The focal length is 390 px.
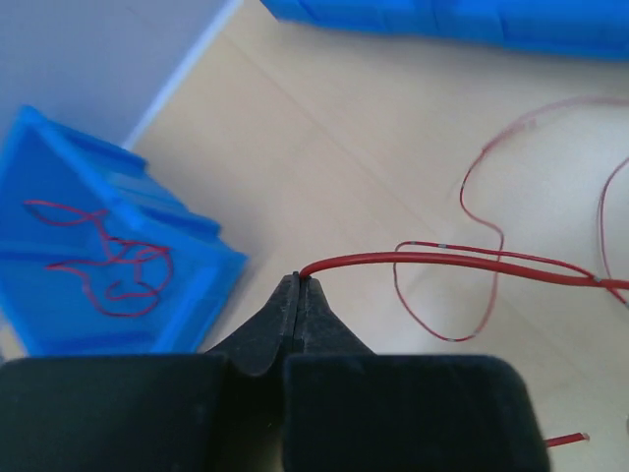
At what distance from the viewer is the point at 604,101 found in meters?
0.246

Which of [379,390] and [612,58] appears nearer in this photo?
[379,390]

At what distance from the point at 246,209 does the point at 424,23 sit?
210mm

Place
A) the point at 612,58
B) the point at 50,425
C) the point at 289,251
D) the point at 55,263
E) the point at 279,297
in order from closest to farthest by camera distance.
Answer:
the point at 50,425, the point at 279,297, the point at 612,58, the point at 289,251, the point at 55,263

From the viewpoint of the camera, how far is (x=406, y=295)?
28.7cm

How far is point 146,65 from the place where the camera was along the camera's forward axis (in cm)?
40.3

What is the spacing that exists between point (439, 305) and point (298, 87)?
0.750 ft

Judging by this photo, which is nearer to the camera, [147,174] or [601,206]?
[601,206]

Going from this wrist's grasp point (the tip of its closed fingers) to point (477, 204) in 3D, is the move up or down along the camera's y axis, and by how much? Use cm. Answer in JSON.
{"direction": "up", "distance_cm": 4.3}

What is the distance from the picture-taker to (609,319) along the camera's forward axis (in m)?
0.232

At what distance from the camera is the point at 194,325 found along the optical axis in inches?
12.71

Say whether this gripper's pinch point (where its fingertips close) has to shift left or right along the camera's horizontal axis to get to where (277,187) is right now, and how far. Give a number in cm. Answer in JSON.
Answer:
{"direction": "left", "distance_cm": 3.0}

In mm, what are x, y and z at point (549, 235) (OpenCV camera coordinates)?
(153, -4, 251)

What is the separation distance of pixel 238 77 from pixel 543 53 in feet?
0.884

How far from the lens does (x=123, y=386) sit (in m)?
0.032

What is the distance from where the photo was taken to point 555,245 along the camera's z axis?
0.249 metres

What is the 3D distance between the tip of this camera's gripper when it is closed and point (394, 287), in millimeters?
157

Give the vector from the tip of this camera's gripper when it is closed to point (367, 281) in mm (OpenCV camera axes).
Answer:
(45, 15, 152)

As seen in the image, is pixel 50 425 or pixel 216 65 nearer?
pixel 50 425

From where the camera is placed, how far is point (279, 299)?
114 mm

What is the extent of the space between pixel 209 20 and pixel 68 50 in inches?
5.58

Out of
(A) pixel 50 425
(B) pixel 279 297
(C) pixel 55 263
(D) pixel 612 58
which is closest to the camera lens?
(A) pixel 50 425

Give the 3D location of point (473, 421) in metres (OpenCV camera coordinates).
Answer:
(0.012, 0.014, 0.030)

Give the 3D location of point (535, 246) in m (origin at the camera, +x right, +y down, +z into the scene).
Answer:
(0.145, 0.003, 0.254)

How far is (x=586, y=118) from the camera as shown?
0.250 m

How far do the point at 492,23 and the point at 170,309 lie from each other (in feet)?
1.181
